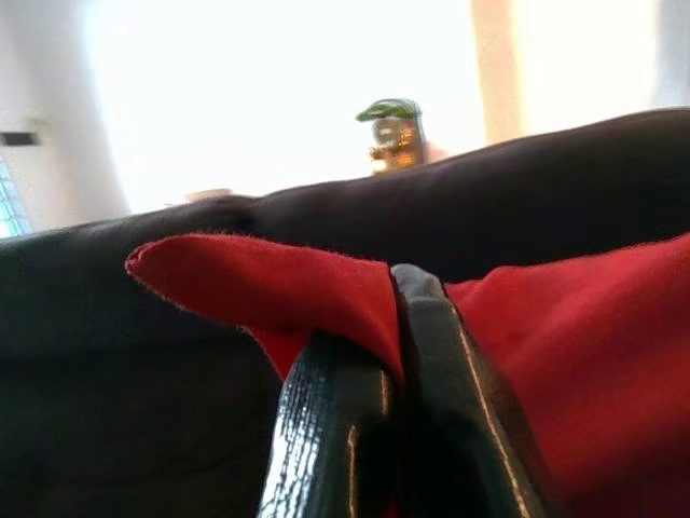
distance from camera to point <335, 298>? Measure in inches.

It's roughly 2.5 inches from the lens.

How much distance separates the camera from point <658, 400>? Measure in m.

I'd say 0.072 meters.

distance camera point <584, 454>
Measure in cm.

The depth is 7.0 centimeters.

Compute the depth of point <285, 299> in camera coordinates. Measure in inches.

It's roughly 2.5 inches from the lens.

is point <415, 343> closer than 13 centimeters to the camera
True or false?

true

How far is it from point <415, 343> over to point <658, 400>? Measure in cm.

Around 4.5 centimeters.

